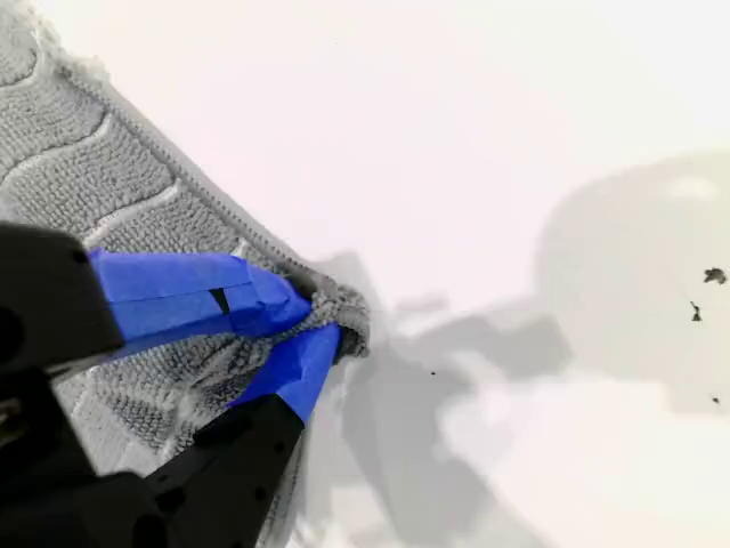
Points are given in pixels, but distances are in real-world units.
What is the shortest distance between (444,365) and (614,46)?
8.8 centimetres

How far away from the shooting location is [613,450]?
0.139 m

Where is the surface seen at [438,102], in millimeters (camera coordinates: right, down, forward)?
(16, -40, 122)

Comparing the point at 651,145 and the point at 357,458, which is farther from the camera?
the point at 357,458

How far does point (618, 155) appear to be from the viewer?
0.113 meters

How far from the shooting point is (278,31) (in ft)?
0.425

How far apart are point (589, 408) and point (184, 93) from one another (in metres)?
0.140

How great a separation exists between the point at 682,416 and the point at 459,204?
0.077 m

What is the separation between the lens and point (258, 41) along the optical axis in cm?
13.2

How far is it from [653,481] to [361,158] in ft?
0.379

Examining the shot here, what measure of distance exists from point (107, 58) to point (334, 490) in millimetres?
154

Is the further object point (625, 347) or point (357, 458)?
point (357, 458)

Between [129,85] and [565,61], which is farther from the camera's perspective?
[129,85]

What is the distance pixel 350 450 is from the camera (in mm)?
169

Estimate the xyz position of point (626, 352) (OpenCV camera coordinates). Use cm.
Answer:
(6.4, 2.0, 12.8)

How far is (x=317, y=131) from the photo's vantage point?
0.444ft

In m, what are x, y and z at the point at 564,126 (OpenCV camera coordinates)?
(0.043, -0.033, 0.115)

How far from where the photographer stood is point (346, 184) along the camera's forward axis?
0.138 meters

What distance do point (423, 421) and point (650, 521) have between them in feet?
0.219

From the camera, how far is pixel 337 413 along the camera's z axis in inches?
6.53

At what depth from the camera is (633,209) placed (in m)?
0.116
